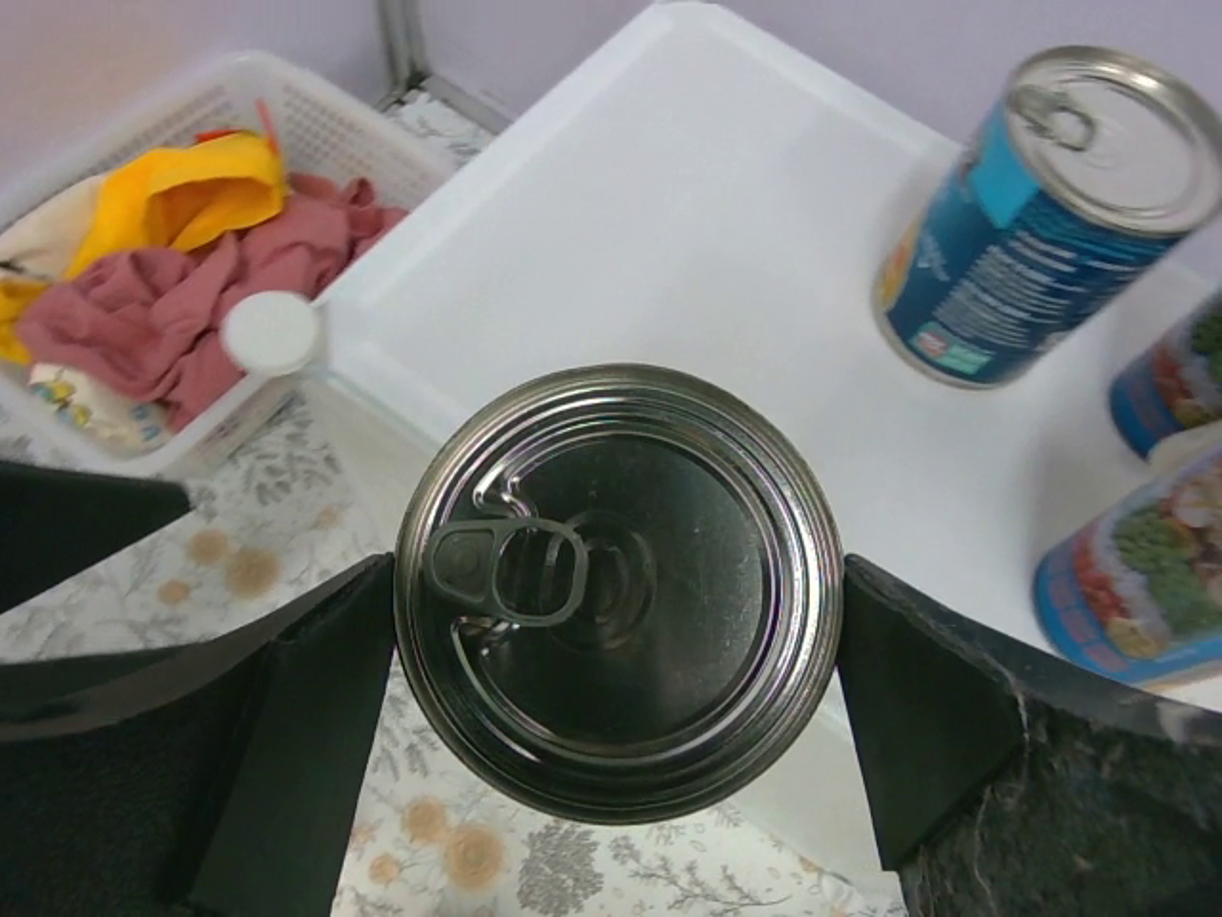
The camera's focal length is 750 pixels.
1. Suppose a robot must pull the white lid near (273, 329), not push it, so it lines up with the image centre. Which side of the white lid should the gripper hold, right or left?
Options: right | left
right
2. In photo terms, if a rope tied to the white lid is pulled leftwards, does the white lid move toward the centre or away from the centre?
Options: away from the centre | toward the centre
away from the centre
